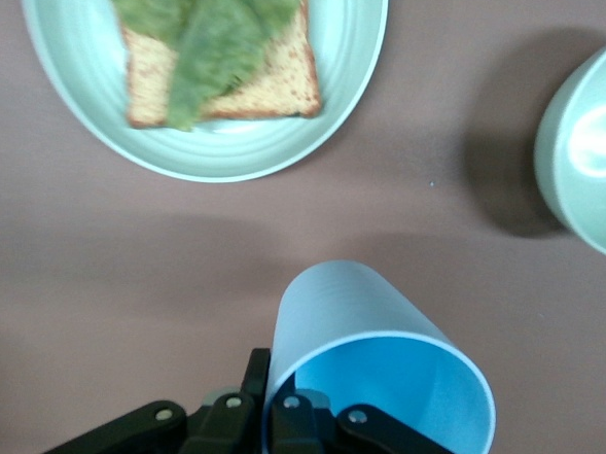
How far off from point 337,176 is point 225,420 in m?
0.189

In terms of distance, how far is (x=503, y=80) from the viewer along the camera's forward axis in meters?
0.257

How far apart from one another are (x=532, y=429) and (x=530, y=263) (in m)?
0.147

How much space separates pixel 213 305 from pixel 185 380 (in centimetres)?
6.9

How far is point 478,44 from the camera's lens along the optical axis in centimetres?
25.2

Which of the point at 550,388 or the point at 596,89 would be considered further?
the point at 550,388

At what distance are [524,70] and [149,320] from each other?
1.009 feet

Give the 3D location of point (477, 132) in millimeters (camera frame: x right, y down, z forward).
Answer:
(115, -62, 264)

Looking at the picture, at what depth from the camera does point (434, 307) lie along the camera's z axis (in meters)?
0.294

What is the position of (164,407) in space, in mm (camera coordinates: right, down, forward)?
(-39, 51, 111)

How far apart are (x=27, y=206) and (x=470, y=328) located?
0.330 meters

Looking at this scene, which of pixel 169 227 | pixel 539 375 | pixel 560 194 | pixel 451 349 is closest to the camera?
pixel 451 349

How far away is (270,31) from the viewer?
0.215 meters

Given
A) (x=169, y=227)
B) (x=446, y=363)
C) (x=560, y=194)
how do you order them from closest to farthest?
(x=446, y=363)
(x=560, y=194)
(x=169, y=227)

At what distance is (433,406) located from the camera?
0.549ft

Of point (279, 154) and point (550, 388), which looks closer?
point (279, 154)

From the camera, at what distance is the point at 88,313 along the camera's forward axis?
0.949 feet

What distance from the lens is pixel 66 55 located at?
23.0 cm

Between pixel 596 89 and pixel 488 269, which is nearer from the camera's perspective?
pixel 596 89

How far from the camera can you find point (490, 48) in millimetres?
252

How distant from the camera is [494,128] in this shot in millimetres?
264

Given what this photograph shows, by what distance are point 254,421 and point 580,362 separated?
305 millimetres

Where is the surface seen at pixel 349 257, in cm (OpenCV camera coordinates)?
(3.3, 2.2, 28.3)
